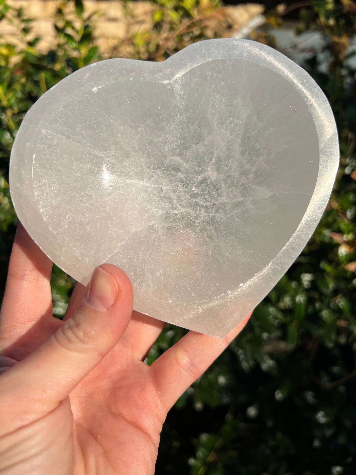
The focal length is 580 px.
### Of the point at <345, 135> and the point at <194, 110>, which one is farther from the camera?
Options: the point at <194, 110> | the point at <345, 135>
the point at <345, 135>

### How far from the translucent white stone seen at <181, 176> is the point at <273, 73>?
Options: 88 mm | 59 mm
59 mm

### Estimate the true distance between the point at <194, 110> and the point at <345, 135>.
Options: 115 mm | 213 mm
115 mm

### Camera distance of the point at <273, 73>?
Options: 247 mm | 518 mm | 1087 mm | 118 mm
247 mm

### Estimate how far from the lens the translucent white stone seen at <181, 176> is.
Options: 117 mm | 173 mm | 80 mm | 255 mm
255 mm

